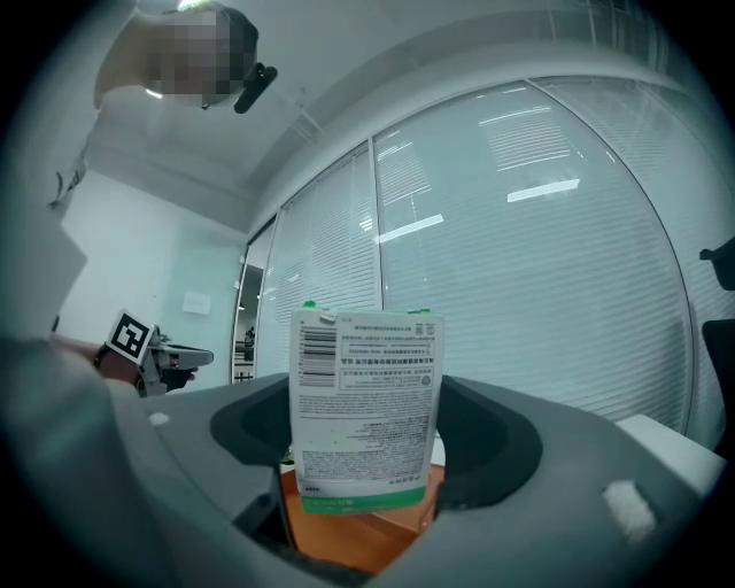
Depth check: which is nearer the camera, pixel (496, 287) or pixel (374, 286)? Reply in plain English.

In the comparison between pixel (496, 287) and pixel (374, 286), the closer to the camera is pixel (496, 287).

Depth check: which is nearer the camera, pixel (278, 361) or pixel (208, 301)? Reply in plain English.

In the comparison between pixel (278, 361) and pixel (208, 301), the closer to the camera is pixel (278, 361).

How far away does pixel (325, 247) sit from the point where this was shot (cm)? Reply in plain English.

Pixel (325, 247) appears at a camera distance of 90.9cm.

Tell me the distance between the camera and pixel (298, 285). (Unit: cm) Reply in plain English.

The estimated depth of pixel (298, 285) from the camera is 98.1cm.

Kindly provide the distance between pixel (349, 177) and pixel (325, 247). (Unit: cm) Reply in plain English.

The distance of pixel (349, 177) from pixel (325, 247) is about 48.0cm.

Say how far pixel (298, 285) is from pixel (374, 286). (Unit: cm) Reply in plain English.

The distance of pixel (298, 285) from pixel (374, 286) is about 55.2cm.

distance from camera to pixel (349, 177) (cm)? Reply in plain English.

The camera is separated from pixel (349, 177) by 95.5cm.

